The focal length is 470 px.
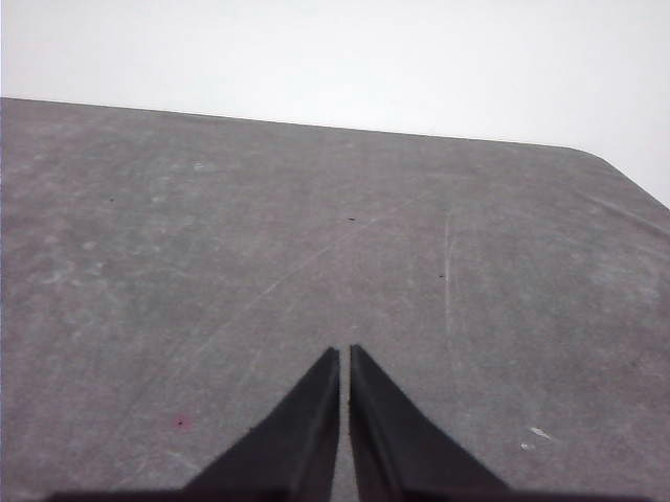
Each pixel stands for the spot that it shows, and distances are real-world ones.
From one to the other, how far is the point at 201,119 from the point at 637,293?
0.572 metres

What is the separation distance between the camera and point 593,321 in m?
0.355

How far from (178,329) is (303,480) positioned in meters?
0.257

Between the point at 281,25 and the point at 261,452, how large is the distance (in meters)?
0.655

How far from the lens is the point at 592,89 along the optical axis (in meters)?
0.670

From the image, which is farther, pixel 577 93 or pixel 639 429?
pixel 577 93

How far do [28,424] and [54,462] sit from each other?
30 mm

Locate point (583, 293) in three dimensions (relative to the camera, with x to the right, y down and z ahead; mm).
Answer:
(195, 36, 387)

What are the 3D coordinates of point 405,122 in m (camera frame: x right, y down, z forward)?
(0.091, -0.188, 0.700)

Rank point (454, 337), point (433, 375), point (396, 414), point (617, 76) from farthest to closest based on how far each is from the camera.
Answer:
point (617, 76) → point (454, 337) → point (433, 375) → point (396, 414)

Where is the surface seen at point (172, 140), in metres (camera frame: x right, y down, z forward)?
(-0.215, -0.136, 0.594)

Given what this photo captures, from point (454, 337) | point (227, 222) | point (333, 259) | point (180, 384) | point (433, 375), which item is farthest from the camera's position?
point (227, 222)

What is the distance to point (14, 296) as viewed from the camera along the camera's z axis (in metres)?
0.316

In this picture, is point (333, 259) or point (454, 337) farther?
point (333, 259)

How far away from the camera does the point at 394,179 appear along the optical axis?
1.829ft

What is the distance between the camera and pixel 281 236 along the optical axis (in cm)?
41.8

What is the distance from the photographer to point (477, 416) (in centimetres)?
26.8

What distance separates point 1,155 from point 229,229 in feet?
0.958

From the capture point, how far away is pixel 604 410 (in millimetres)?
282

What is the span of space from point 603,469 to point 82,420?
26.9cm

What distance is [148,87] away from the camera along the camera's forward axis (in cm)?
67.9

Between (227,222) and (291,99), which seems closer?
(227,222)

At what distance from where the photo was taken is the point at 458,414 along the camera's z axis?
268 mm
